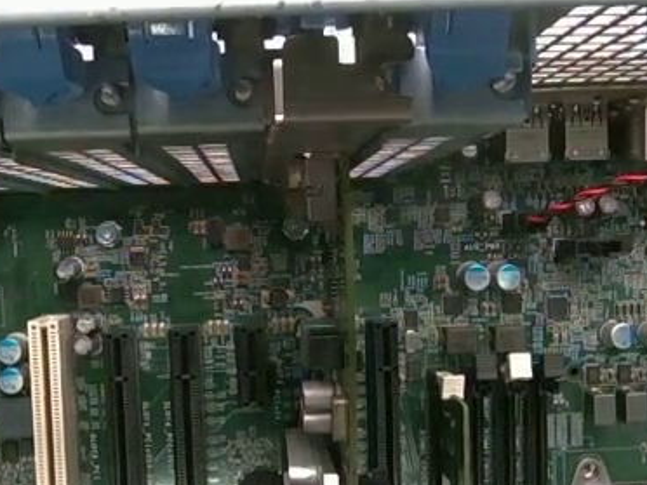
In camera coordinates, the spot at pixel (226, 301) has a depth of 0.214 metres.
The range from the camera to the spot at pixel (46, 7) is 0.064 metres.
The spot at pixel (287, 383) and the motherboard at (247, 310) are 0.026 metres apart.
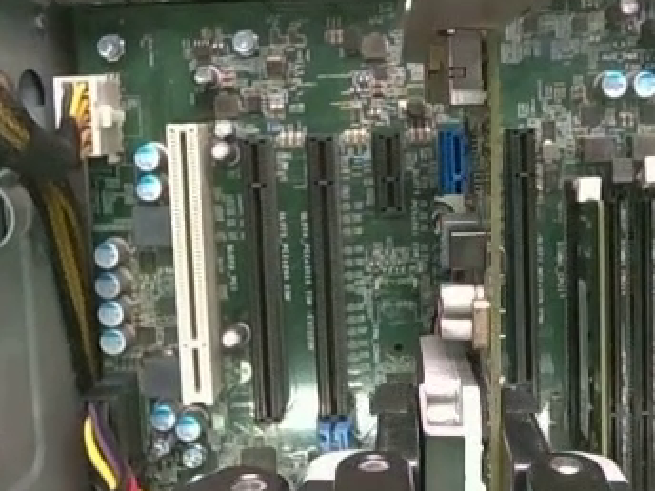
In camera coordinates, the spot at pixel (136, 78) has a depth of 0.238 metres.
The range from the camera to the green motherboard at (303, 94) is 0.234 metres.
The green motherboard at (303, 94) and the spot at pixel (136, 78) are 0.052 metres apart.
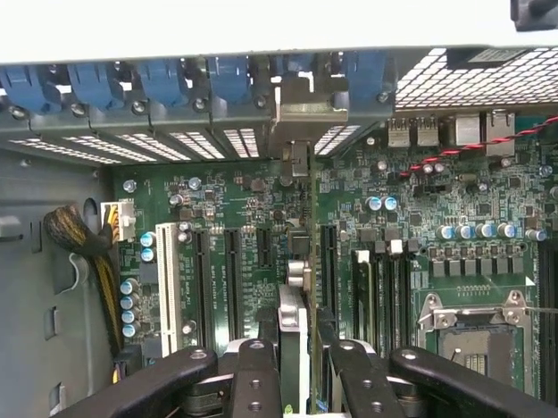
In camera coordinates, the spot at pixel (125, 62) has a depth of 0.110 metres.
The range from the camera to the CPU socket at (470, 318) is 0.228 metres.
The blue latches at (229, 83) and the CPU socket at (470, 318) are 0.216 metres apart.
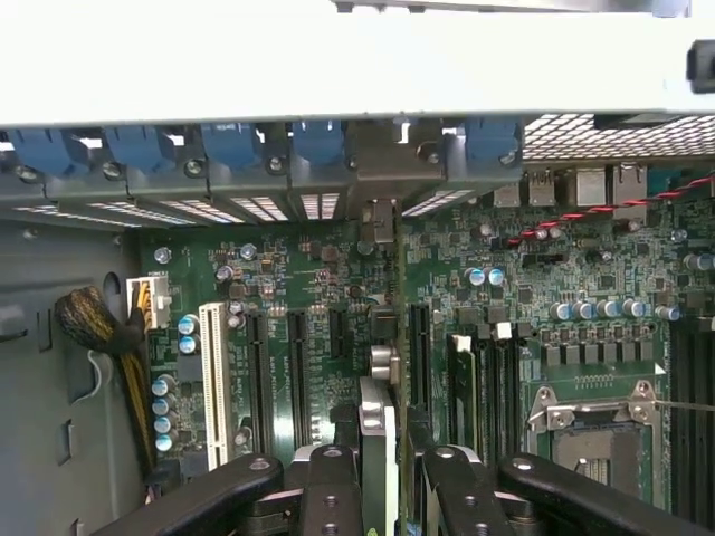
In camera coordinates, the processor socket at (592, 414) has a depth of 0.233 metres.
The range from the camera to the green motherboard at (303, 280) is 0.222 metres.
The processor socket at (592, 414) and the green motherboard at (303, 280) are 0.169 metres apart.
